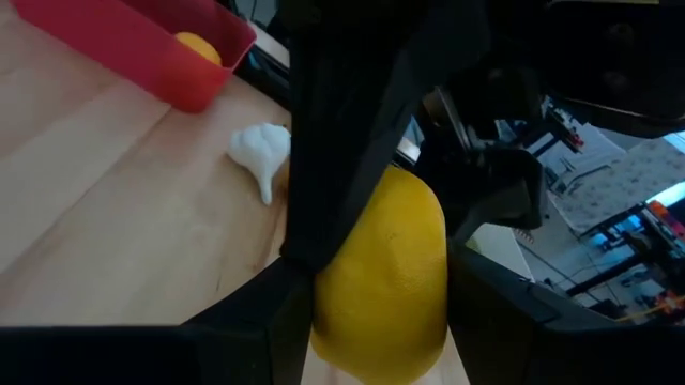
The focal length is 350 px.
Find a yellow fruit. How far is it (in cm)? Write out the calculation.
Location: (379, 330)
Opposite edges: (320, 273), (446, 277)
Size in pixels = √((446 - 320)² + (277 - 273)²) = 126 px
Real size ≈ 3.3 cm
Distance = focal length × real size / size in pixels = 350 × 3.3 / 126 = 9.2 cm
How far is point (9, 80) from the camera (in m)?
0.249
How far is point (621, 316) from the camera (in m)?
1.857
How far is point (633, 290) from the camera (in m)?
3.463
